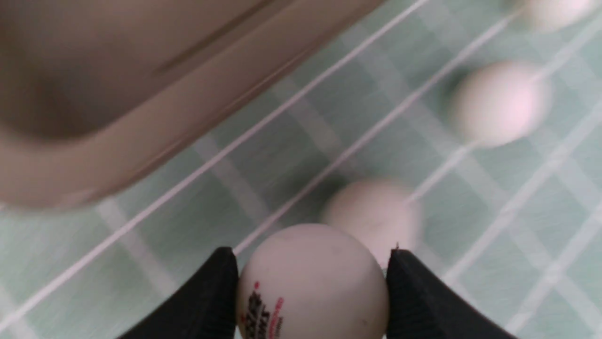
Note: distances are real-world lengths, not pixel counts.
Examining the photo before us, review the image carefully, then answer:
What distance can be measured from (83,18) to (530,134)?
0.714 feet

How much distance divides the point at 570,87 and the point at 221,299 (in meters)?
0.22

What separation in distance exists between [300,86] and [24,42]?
0.12 meters

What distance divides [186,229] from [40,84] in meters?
0.09

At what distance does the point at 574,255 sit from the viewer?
20.4 centimetres

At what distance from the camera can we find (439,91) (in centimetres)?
21.1

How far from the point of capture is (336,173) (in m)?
0.19

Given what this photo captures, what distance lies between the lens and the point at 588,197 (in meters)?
0.21

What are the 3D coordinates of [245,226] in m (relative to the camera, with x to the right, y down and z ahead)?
(-0.024, 0.022, 0.181)

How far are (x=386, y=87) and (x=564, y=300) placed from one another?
0.13m

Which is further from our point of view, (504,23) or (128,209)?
(504,23)

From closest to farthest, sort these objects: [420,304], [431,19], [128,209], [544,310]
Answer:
[420,304]
[128,209]
[544,310]
[431,19]

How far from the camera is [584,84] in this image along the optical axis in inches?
8.86

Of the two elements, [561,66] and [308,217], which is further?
[561,66]

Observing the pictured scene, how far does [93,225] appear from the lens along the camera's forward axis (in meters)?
0.17

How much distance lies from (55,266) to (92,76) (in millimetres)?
80

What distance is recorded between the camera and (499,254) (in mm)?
198

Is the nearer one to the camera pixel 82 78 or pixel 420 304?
pixel 420 304

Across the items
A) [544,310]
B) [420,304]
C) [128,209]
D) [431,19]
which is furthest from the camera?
[431,19]

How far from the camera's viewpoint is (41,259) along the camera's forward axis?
16.6 centimetres

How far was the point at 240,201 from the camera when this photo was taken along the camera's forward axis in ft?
0.60

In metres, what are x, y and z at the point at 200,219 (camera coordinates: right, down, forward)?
(-0.043, 0.019, 0.179)

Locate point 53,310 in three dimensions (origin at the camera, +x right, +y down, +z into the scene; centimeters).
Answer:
(-9.5, 5.1, 16.2)
